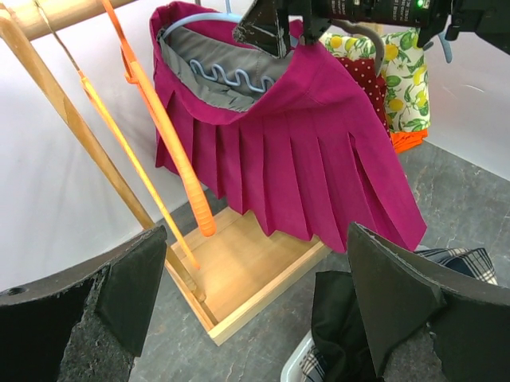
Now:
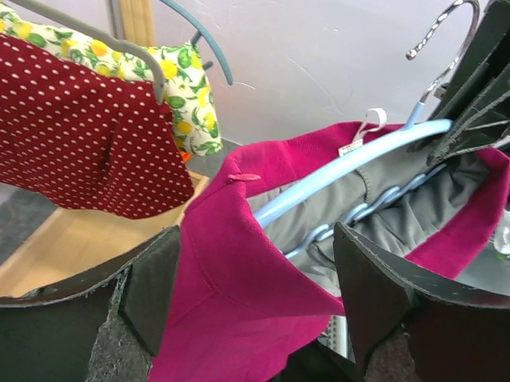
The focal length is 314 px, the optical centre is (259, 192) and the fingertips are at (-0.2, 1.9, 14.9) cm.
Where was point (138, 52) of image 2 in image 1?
[367, 32]
